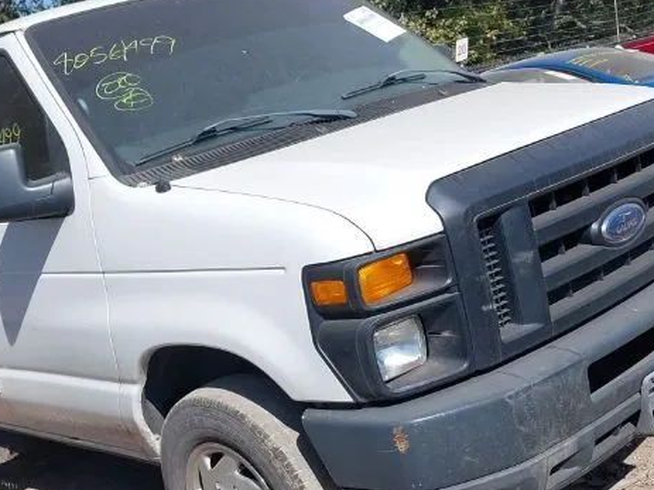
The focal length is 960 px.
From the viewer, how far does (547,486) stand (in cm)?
289

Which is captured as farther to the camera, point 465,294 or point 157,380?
point 157,380

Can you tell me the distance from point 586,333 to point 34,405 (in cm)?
231

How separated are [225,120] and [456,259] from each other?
3.81 feet

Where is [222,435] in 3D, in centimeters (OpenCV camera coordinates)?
(-35, 63, 313)

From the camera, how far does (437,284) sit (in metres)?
2.76

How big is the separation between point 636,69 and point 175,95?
6.88 meters

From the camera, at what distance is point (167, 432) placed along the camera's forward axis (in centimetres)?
336

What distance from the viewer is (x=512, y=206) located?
290 cm

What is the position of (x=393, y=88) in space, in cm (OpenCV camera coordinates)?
(26, -62, 389)

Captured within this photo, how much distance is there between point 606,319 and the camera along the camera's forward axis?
316 cm

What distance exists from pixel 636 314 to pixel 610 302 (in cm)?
9

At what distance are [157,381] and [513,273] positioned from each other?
4.55 ft

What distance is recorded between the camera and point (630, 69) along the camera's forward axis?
30.9 feet

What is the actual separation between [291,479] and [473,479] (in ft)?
1.89

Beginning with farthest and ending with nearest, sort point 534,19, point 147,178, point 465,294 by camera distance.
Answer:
point 534,19 → point 147,178 → point 465,294

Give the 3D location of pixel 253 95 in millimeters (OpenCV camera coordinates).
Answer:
(-281, -565, 3669)

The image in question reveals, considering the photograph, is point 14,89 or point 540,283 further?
point 14,89

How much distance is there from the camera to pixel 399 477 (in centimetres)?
274

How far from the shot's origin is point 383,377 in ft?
8.98

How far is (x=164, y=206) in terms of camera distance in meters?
3.13

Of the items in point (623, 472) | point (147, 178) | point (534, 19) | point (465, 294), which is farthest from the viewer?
point (534, 19)

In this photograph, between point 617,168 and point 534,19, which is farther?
point 534,19
